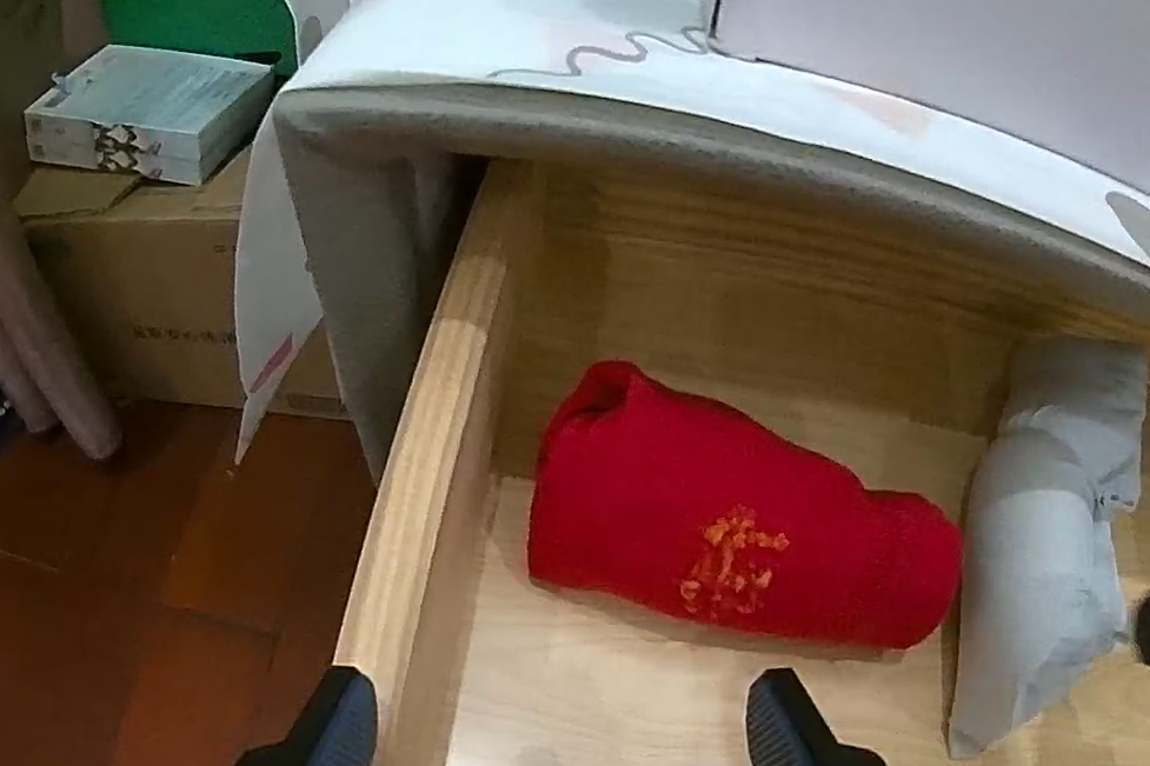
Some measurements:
Q1. What gripper opening do I need for the red garment?
(A) 5 cm
(B) 2 cm
(C) 12 cm
(D) 26 cm
A1. (A) 5 cm

Q2. Depth-wise, the red garment or the cardboard box near (135, 262): which comes first?
(A) the red garment
(B) the cardboard box
A2. (A) the red garment

Q3. Distance from the red garment near (665, 501) to the cardboard box near (135, 262)?
(A) 13 cm
(B) 7 cm
(C) 24 cm
(D) 45 cm
A3. (D) 45 cm

